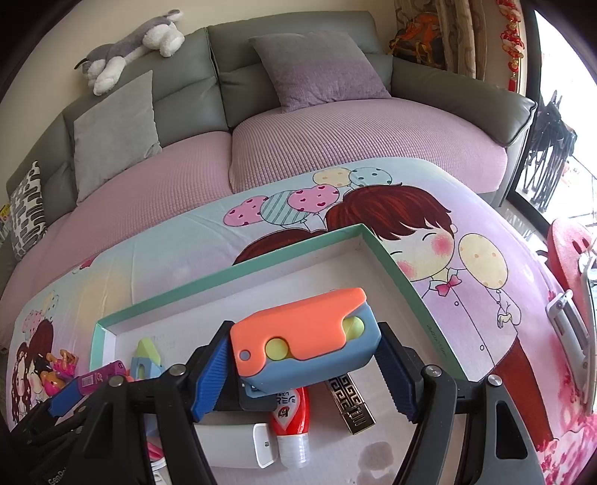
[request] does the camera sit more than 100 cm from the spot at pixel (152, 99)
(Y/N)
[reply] N
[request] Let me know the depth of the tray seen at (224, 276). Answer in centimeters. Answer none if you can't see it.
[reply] 18.5 cm
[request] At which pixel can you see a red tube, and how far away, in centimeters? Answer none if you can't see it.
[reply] (291, 422), 11.3 cm
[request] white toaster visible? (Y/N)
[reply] N
